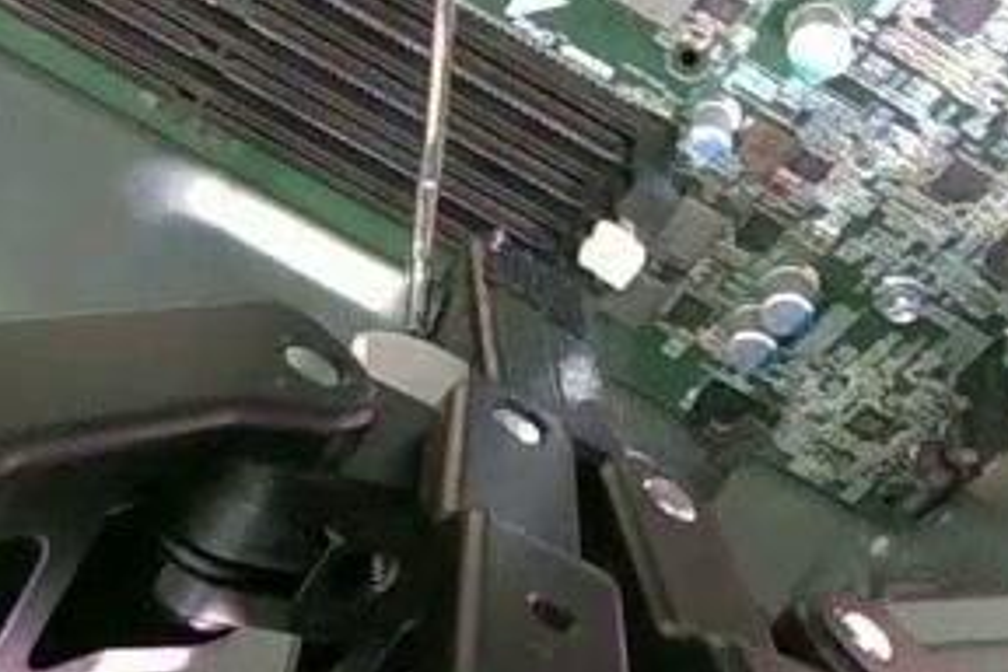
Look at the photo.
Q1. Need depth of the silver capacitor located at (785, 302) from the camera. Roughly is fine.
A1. Approx. 0.21 m.

